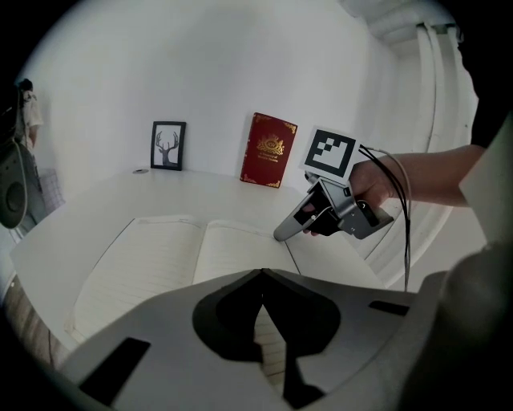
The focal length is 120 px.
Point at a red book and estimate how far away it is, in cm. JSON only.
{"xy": [271, 136], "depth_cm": 42.4}
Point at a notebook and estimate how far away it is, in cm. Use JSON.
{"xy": [159, 254], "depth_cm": 13.3}
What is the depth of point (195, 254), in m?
0.15
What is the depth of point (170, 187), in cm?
31.5
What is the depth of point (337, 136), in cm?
12.0
